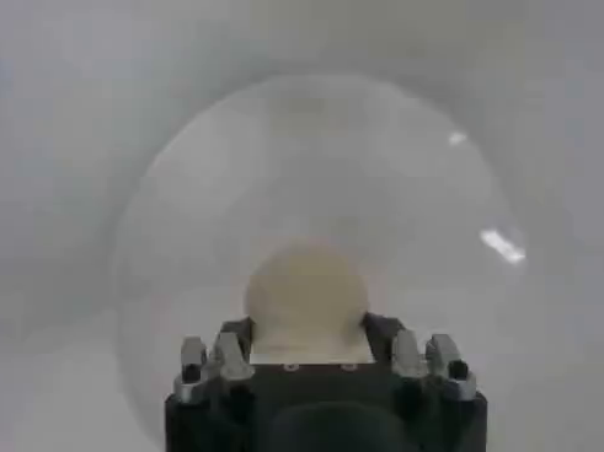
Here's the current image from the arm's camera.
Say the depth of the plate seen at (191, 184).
Approx. 10.4 in
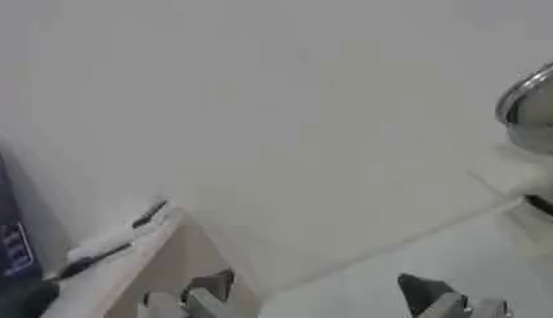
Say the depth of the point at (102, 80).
Approx. 27.6 in
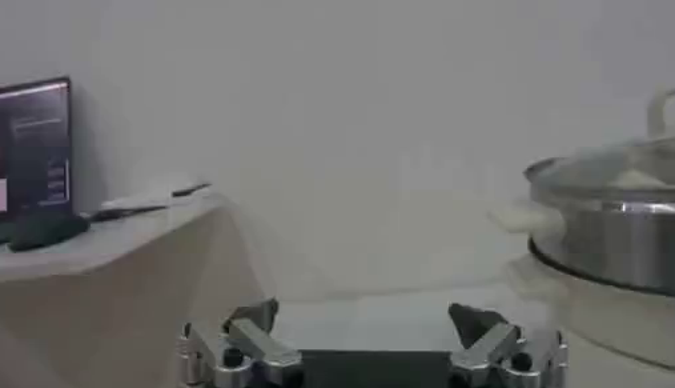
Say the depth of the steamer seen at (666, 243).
Approx. 11.1 in
